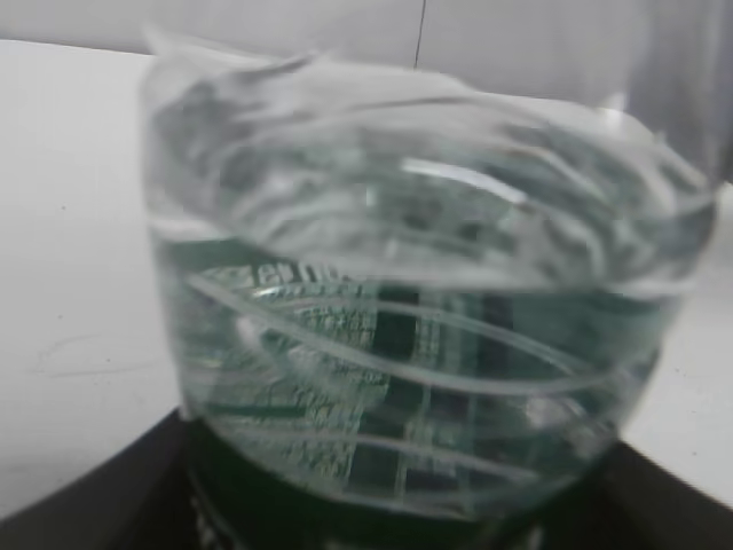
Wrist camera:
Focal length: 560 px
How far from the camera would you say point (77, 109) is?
14.4 in

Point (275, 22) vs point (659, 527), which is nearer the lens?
point (659, 527)

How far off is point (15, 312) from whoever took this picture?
7.2 in

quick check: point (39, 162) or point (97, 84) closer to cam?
point (39, 162)

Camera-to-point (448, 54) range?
19.6 in

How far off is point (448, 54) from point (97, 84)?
11.2 in

